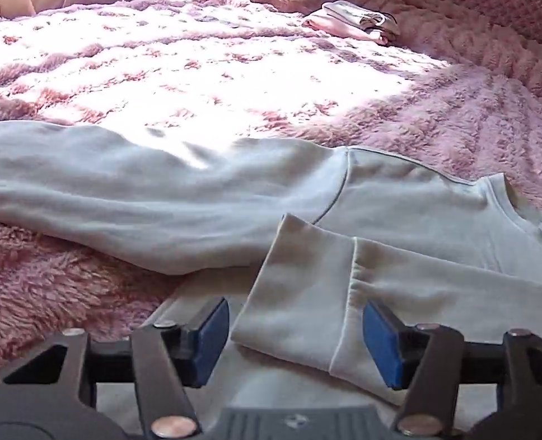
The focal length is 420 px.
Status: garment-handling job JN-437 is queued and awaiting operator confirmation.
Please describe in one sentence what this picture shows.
A pale grey long-sleeved garment lies on a fluffy pink blanket in bright light, with the dark, blue-padded jaws of a gripper in the foreground.
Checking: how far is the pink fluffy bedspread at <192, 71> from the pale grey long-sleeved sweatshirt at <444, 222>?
42.5 centimetres.
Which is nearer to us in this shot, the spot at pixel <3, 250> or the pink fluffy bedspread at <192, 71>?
The spot at pixel <3, 250>.
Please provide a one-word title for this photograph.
Laundry
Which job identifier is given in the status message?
Job JN-437
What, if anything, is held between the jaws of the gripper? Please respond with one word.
Nothing
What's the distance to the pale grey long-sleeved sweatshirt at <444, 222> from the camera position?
34.0 centimetres.
